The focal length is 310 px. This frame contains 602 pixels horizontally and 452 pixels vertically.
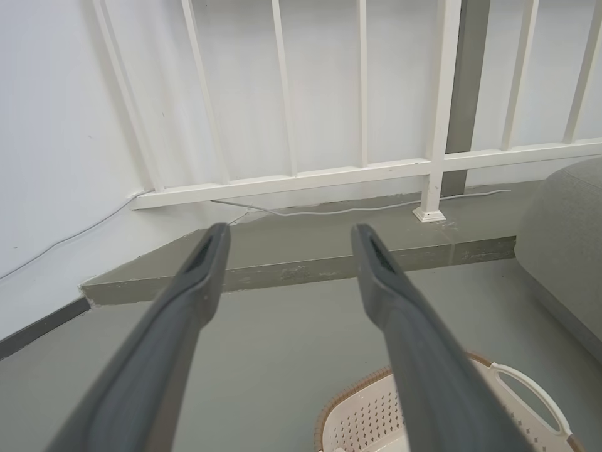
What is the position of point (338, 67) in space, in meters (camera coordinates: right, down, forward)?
(0.118, -0.494, 0.946)

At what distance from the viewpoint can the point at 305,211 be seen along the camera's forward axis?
1.077 metres

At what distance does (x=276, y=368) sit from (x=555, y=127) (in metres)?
1.082

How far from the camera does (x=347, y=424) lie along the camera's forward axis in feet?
1.448

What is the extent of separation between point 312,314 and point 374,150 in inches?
24.31

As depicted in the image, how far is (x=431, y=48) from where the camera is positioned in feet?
3.076

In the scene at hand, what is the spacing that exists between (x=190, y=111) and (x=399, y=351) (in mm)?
941

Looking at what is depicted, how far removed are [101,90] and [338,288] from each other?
77.2 centimetres

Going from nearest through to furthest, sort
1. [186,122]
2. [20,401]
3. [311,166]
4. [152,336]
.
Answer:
[152,336] → [20,401] → [186,122] → [311,166]

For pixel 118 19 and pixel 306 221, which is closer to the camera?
pixel 118 19

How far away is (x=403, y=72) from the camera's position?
3.180 feet

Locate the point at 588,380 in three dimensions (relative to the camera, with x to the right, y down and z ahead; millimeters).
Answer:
(506, 272, 552)

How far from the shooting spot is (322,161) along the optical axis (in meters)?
1.085

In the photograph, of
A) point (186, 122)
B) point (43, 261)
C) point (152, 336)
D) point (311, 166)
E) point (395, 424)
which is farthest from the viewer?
point (311, 166)

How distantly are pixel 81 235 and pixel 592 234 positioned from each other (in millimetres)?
1075

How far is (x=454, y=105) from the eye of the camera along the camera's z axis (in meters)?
0.977

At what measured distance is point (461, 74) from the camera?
0.932 metres

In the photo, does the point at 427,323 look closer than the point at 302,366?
Yes

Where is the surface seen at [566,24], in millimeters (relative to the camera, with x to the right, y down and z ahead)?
(712, -538, 808)

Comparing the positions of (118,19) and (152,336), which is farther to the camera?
(118,19)

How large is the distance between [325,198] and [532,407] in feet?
2.610

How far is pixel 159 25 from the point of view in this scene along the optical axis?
739 mm

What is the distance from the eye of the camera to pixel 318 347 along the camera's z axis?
2.189ft
